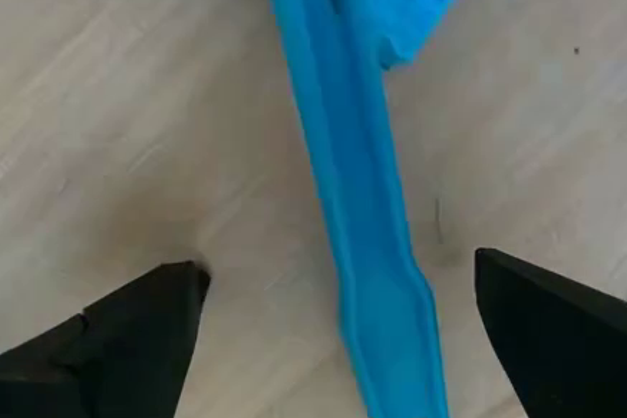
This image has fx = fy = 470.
[INFO] Cam-frame TCP up/down to face the blue dish brush at (347, 196): up
